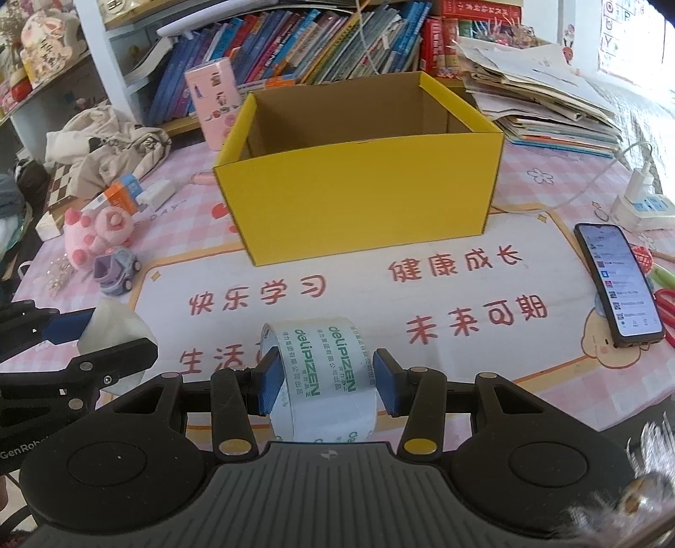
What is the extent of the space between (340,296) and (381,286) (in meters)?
0.04

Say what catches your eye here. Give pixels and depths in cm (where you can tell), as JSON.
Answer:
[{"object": "white mat", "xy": [422, 321], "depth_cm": 25.1}, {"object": "pink plush paw", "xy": [93, 234], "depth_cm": 32.6}, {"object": "open yellow box", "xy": [359, 202], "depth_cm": 26.2}, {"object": "table", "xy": [549, 396]}, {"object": "pink cylinder", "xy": [215, 106], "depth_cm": 44.9}, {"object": "small purple toy car", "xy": [116, 270], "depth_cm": 30.5}]

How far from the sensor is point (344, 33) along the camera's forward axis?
487 mm

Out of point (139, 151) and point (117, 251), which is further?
point (139, 151)

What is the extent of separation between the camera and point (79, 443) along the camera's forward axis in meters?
0.04

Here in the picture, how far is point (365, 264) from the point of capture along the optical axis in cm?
29.7

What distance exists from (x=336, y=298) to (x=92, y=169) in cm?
53.8

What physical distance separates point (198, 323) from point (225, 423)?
0.779 ft

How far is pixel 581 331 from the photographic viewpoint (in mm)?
214

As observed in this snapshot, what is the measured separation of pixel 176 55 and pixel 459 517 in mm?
762

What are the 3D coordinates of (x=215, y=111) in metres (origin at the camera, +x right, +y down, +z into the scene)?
(-0.188, -0.288, 0.456)

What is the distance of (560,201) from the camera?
32.2 cm

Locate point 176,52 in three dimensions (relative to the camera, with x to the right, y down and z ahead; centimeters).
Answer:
(-31.8, -48.3, 47.8)

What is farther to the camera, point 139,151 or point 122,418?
point 139,151

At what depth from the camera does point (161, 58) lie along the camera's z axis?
447 mm

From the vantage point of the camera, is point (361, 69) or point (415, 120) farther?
point (361, 69)

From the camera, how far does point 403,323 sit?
25.2 centimetres

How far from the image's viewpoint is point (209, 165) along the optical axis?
0.49m
